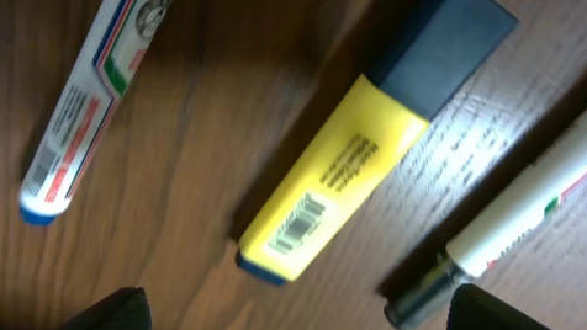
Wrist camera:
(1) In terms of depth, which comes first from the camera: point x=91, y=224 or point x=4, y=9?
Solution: point x=4, y=9
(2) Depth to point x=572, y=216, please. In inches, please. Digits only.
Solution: 6
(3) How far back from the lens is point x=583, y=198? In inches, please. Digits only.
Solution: 6
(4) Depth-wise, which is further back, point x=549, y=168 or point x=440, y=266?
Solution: point x=440, y=266
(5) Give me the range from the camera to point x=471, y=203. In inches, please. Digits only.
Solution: 6
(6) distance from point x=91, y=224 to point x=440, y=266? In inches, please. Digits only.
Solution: 5
